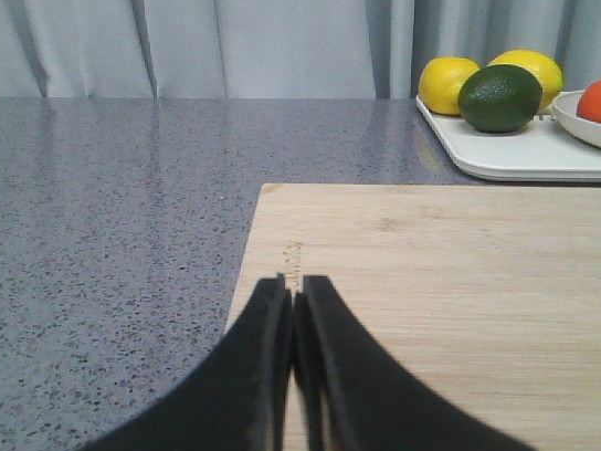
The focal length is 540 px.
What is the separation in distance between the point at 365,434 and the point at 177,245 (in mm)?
279

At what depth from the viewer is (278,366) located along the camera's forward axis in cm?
9.5

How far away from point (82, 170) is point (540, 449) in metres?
0.389

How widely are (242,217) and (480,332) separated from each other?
7.19 inches

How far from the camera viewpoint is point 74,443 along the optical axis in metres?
0.200

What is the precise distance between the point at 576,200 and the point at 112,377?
298 millimetres

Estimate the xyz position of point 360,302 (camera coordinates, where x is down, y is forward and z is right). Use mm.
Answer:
(35, 254, 28)

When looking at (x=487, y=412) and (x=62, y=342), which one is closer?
(x=487, y=412)

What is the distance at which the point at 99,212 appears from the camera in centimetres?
37.5

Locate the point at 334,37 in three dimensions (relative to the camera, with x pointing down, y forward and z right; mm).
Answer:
(-229, 645, 41)

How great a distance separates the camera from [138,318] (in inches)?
10.48

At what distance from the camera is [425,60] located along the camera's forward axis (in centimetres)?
69.0

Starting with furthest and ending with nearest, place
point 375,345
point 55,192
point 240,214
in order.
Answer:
point 55,192
point 240,214
point 375,345

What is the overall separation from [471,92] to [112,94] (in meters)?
0.433

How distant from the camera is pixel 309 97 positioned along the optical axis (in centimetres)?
68.0

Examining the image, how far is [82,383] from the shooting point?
0.227 metres

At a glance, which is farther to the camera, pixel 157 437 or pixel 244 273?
pixel 244 273

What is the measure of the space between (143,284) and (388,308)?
0.433ft

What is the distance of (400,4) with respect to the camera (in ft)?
2.093

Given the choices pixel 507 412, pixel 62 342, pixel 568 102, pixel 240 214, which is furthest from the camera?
pixel 568 102

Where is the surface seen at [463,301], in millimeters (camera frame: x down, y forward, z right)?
(35, 256, 75)

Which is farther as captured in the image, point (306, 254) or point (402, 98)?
point (402, 98)

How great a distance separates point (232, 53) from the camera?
0.655m
